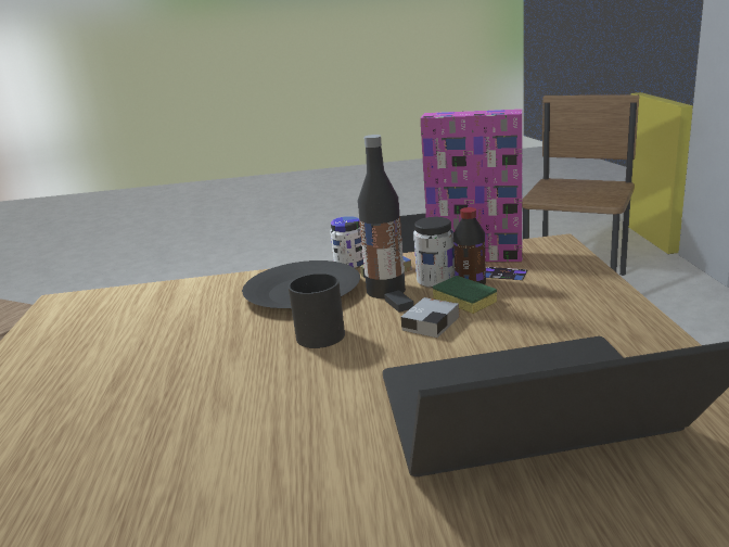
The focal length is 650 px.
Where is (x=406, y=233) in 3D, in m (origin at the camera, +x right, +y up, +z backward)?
(0.179, 0.170, -2.793)

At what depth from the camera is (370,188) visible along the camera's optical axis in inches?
46.31

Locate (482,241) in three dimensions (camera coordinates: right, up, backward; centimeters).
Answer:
(22.1, 6.0, -121.9)

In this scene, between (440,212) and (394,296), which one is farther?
(440,212)

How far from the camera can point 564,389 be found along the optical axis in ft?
2.056

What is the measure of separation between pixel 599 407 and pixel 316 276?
1.873 feet

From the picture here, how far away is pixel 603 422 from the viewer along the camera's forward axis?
2.386 feet

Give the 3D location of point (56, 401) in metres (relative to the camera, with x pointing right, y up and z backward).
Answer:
(-0.463, -0.192, -1.019)

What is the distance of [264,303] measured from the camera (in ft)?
4.075

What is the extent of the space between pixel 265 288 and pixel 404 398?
0.512m

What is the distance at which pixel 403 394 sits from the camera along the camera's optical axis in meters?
0.915

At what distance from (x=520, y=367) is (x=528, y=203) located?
6.389 feet

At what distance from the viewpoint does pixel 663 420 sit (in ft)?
2.481

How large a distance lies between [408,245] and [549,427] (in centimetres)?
196.6

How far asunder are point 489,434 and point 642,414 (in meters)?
0.183

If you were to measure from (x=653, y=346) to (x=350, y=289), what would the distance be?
21.51 inches

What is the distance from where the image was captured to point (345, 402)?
0.934 metres

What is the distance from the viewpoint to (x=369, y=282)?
1.248 metres

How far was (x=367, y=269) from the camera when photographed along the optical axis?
4.068 feet
